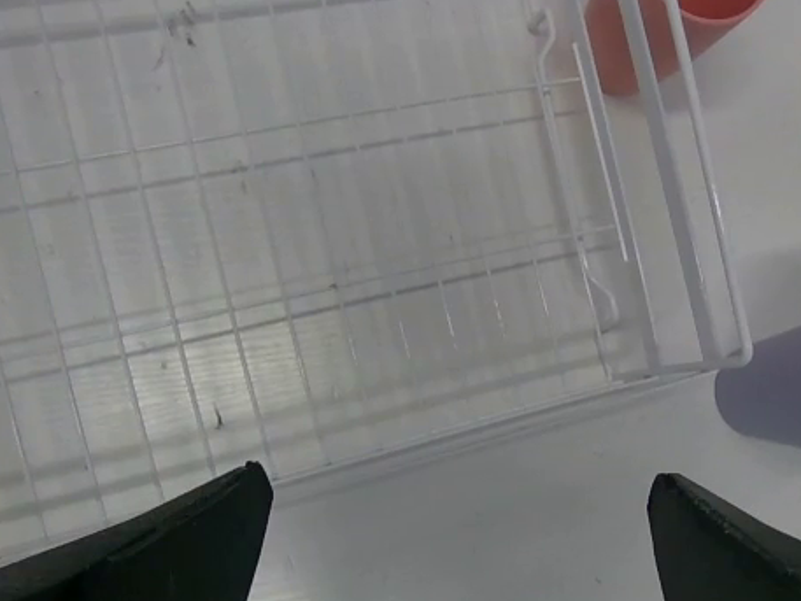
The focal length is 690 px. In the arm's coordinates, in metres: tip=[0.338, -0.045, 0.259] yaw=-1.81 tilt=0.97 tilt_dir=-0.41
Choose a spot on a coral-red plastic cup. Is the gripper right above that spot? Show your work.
Coral-red plastic cup: at (724, 7)
Going straight down, the gripper lands at: (369, 465)
Gap right in the picture: about 0.177 m
Gap up in the picture: about 0.249 m
Picture right, in the arm's axes = (cos(yaw), sin(yaw)) = (cos(-1.81), sin(-1.81)) = (-0.237, -0.972)
Picture up, in the arm's axes = (-sin(yaw), cos(yaw)) = (0.972, -0.237)
Move = gap right * picture right + gap up * picture up = 0.177 * (-0.237, -0.972) + 0.249 * (0.972, -0.237) = (0.200, -0.231) m
Goal = tip + move = (0.338, -0.045) + (0.200, -0.231) = (0.538, -0.276) m
Distance to move = sqrt(0.200^2 + (-0.231)^2) = 0.306 m
Lined up (within 0.02 m)? 0.306 >= 0.02, so no
